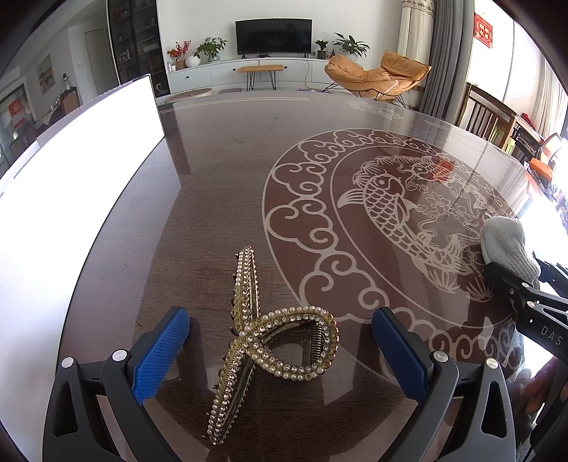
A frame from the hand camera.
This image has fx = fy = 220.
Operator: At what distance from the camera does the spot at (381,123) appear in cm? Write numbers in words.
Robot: Twenty-eight centimetres
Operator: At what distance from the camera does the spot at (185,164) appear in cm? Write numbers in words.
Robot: Twenty-one centimetres
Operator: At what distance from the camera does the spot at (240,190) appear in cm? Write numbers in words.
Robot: Eighteen centimetres
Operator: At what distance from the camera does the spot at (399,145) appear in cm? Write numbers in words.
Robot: Twenty-four centimetres
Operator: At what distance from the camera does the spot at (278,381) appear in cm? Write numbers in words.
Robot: Nine centimetres
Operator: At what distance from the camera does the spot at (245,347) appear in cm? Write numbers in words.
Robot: Eight centimetres
